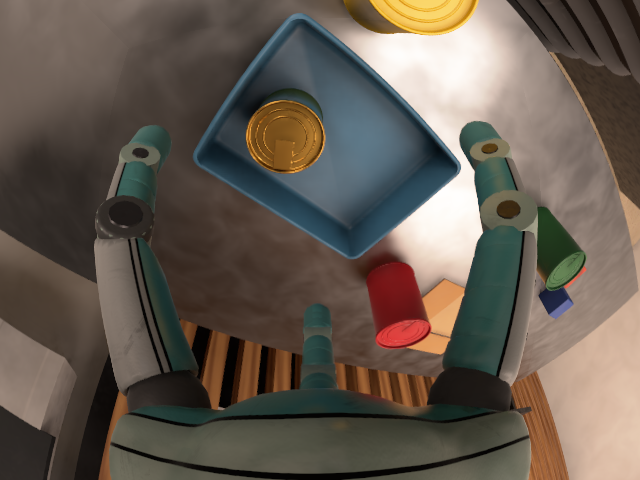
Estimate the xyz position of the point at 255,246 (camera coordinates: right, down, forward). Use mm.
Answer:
(-77, 8, 331)

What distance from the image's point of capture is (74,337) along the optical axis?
1017mm

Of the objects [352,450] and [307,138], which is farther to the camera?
[307,138]

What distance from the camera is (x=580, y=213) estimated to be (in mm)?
303

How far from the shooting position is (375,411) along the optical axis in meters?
0.029

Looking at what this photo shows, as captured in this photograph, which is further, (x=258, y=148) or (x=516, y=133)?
(x=516, y=133)

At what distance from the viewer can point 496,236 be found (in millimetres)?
63

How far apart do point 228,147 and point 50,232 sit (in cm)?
35.4

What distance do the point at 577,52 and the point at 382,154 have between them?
0.322 metres

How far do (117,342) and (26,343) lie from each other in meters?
1.224

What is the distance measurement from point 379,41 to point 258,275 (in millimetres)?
302

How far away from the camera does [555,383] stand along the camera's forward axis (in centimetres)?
212.7

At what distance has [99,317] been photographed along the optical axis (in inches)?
46.37

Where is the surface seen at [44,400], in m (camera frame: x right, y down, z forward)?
(-0.937, 0.546, 0.517)

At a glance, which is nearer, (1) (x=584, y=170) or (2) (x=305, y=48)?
(2) (x=305, y=48)

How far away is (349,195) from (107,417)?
1.095m

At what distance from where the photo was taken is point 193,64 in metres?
0.193

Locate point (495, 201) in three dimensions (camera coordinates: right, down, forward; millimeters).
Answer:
(51, -11, 71)

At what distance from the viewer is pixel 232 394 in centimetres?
94.2

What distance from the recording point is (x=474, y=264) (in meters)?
0.065

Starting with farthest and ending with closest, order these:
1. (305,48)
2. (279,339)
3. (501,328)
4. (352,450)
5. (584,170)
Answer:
(279,339)
(584,170)
(305,48)
(501,328)
(352,450)

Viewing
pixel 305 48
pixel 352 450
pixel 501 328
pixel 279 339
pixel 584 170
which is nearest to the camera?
pixel 352 450

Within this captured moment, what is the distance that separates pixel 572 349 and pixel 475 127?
12.010 feet
